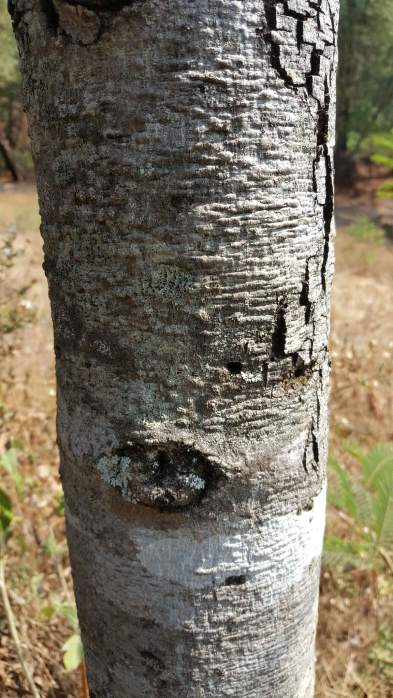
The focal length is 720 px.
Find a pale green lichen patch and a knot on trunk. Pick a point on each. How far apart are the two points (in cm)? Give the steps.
Pale green lichen patch: pixel (115, 472), depth ~ 52.9 cm
Knot on trunk: pixel (161, 474), depth ~ 52.2 cm
Difference in the image plane ~ 3.4 cm
Depth difference = 52.9 - 52.2 = 0.7 cm
Distance = sqrt(difference in the image plane**2 + depth difference**2) = sqrt(3.4**2 + 0.7**2) = 3.5 cm
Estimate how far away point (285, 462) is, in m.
0.55
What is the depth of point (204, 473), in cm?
52.4
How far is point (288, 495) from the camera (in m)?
0.56
